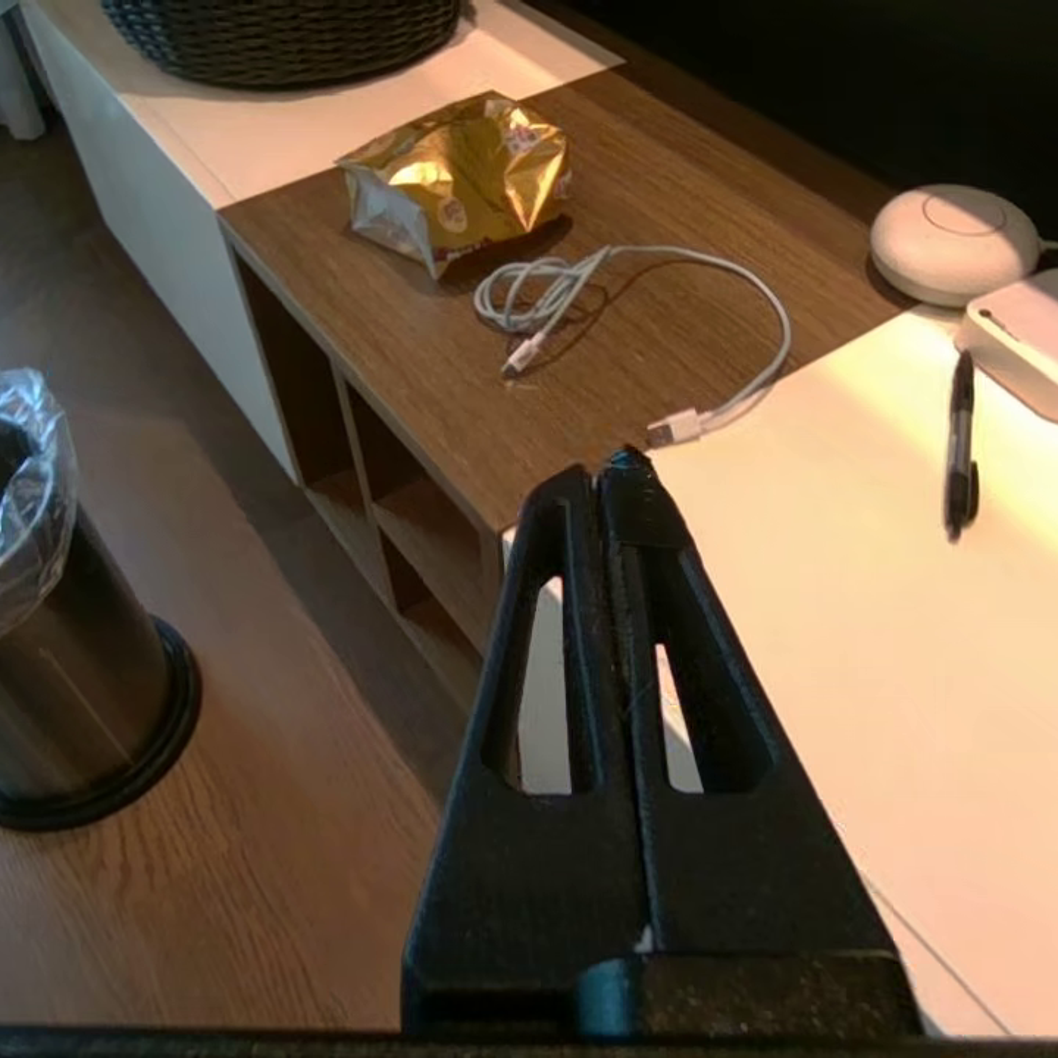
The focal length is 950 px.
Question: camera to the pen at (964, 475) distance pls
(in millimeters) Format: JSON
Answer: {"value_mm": 494}

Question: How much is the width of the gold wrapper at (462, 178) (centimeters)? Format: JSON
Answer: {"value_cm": 9.6}

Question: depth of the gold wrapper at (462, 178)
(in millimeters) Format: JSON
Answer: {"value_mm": 601}

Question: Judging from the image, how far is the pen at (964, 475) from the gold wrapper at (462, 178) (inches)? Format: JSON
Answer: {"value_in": 13.8}

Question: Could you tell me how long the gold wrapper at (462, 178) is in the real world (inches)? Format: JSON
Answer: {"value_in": 6.0}

